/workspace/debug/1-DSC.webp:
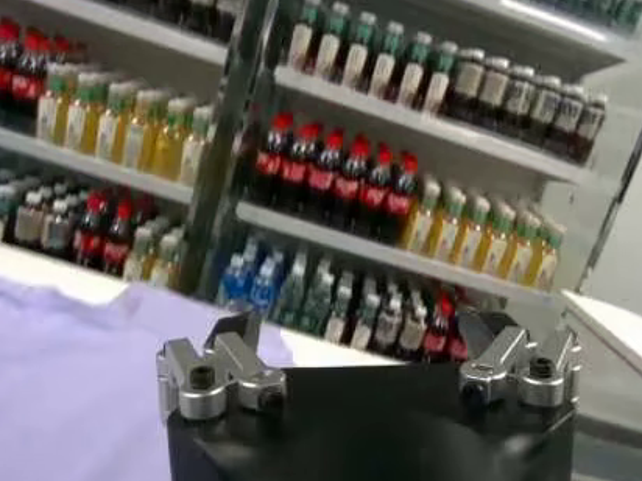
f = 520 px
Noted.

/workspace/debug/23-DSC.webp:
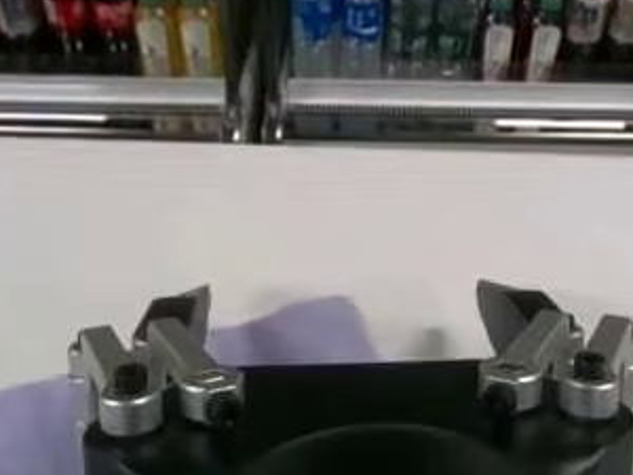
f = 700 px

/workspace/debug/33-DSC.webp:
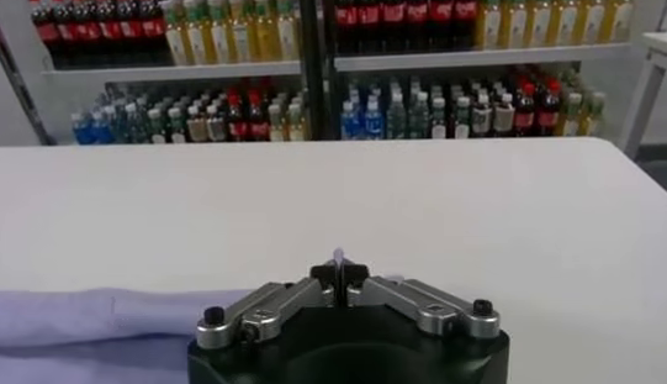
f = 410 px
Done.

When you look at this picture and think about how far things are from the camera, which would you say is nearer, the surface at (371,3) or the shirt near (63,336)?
The shirt near (63,336)

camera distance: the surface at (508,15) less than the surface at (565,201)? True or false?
False

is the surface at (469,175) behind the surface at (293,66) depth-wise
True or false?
False

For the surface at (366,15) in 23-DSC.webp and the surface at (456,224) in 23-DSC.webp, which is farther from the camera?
The surface at (366,15) in 23-DSC.webp

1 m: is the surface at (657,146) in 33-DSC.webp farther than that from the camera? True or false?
True

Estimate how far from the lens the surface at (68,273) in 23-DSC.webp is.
0.26 m

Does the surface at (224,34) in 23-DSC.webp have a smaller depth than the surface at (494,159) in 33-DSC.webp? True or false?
False

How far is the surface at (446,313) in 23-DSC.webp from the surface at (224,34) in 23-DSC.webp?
0.88 m

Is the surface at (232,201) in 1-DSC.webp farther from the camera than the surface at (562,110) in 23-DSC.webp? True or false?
True

